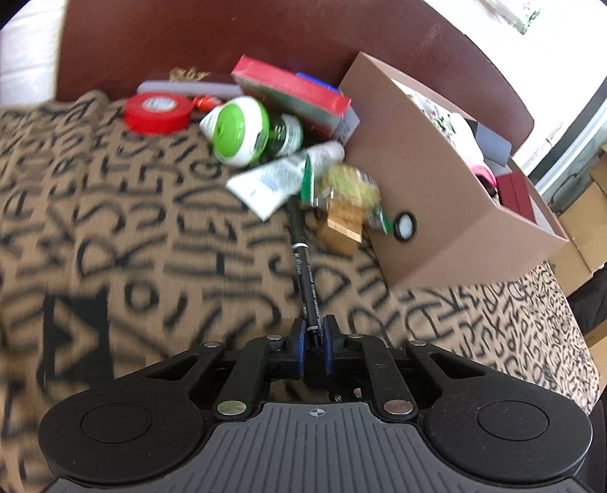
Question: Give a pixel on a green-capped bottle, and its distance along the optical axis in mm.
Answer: x=247, y=131, 204 millimetres

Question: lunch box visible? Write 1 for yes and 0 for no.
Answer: 0

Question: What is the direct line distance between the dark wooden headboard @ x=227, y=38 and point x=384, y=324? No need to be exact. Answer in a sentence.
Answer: The distance separating the dark wooden headboard @ x=227, y=38 and point x=384, y=324 is roughly 332 millimetres.

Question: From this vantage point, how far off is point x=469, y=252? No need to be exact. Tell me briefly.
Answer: By my estimate, point x=469, y=252 is 205 millimetres from the camera.

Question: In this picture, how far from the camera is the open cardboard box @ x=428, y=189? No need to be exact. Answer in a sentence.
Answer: Measured from the camera, the open cardboard box @ x=428, y=189 is 202 millimetres away.

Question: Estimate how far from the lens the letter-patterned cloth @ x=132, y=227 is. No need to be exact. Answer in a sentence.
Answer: From where the picture was taken, the letter-patterned cloth @ x=132, y=227 is about 157 millimetres away.

